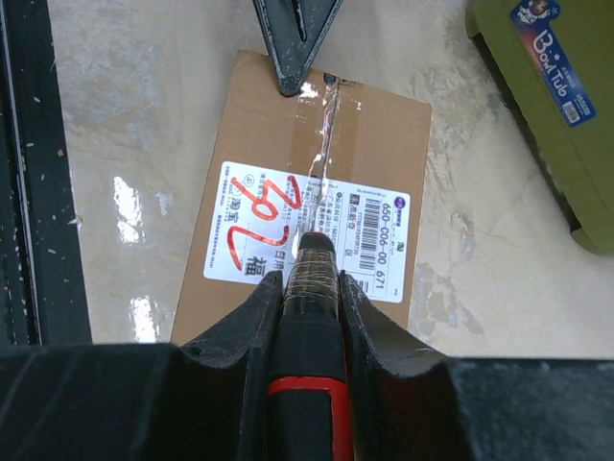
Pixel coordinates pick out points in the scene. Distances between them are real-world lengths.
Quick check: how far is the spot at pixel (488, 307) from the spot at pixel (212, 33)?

0.373 m

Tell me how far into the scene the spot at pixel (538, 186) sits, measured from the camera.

0.401 m

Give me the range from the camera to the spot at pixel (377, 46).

0.385 m

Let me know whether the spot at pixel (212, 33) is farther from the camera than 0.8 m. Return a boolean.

false

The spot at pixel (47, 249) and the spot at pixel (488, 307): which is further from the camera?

the spot at pixel (488, 307)

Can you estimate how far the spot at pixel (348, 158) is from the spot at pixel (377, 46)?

0.195 m

